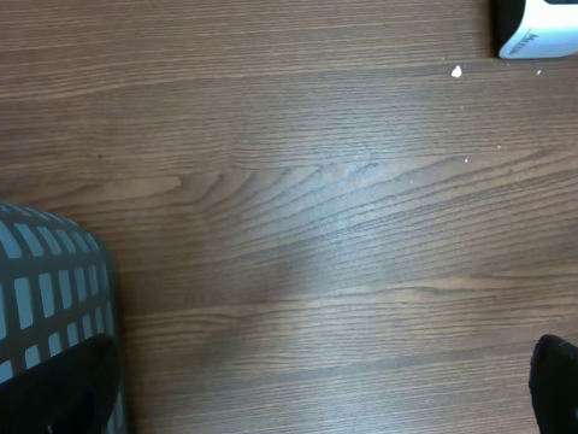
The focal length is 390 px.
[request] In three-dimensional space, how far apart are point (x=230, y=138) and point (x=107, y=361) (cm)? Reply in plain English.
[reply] Between point (x=230, y=138) and point (x=107, y=361), the distance is 30.5 centimetres.
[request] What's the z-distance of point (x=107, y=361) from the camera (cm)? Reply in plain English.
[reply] Point (x=107, y=361) lies at roughly 9.0 centimetres from the camera.
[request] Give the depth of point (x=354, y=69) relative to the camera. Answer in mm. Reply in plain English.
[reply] Seen from the camera, point (x=354, y=69) lies at a depth of 378 millimetres.
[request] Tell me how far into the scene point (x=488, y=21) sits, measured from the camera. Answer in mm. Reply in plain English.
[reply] Point (x=488, y=21) appears at a camera distance of 382 millimetres.
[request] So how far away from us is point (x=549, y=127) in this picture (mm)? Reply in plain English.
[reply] Seen from the camera, point (x=549, y=127) lies at a depth of 381 millimetres.
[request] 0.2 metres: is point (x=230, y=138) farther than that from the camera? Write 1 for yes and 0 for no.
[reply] 1
